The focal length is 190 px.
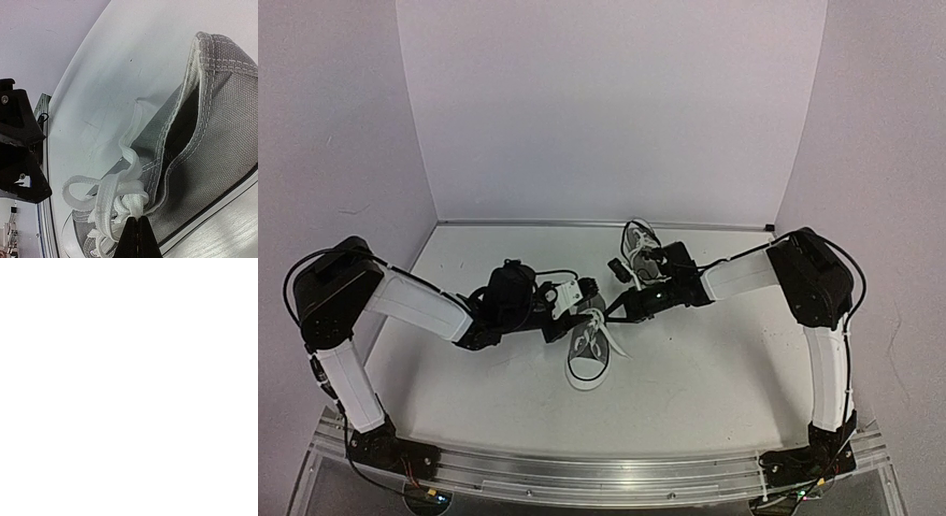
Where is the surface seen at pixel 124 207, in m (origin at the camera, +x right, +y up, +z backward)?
(-0.003, -0.043, -0.096)

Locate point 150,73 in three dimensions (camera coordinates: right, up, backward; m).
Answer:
(0.025, 0.065, -0.210)

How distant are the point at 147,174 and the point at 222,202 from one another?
0.050 metres

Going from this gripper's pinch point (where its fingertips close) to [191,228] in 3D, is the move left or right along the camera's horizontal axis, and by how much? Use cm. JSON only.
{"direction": "right", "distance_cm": 3.4}

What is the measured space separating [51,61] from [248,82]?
601mm

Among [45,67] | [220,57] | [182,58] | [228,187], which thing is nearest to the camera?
[220,57]

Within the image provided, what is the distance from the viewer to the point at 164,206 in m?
0.103

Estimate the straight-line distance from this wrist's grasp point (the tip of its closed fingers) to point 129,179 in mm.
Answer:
25

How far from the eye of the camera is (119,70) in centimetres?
27.0

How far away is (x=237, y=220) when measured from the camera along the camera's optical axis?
96 mm

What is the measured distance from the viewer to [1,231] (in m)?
0.766

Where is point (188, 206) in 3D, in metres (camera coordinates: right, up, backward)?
(0.034, -0.045, -0.096)

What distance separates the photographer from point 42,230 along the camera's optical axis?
1.126ft

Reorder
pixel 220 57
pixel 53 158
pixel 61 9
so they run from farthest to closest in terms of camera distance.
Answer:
pixel 61 9 > pixel 53 158 > pixel 220 57

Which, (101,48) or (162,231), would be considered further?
(101,48)

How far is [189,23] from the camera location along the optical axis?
18.0 cm

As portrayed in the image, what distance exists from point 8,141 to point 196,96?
0.345ft

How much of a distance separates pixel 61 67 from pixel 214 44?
0.597m

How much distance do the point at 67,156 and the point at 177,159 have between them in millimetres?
289

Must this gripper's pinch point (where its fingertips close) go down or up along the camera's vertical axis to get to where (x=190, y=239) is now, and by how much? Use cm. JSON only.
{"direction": "down", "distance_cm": 3.2}

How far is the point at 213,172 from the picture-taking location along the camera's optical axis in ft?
0.287

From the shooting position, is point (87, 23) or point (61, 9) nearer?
point (61, 9)

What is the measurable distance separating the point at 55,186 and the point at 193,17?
15.14 inches

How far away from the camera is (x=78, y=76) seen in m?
0.426

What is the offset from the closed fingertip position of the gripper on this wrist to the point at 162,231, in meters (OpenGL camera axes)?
(0.014, -0.014, -0.011)

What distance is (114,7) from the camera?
0.402 metres

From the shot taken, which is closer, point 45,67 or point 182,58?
point 182,58
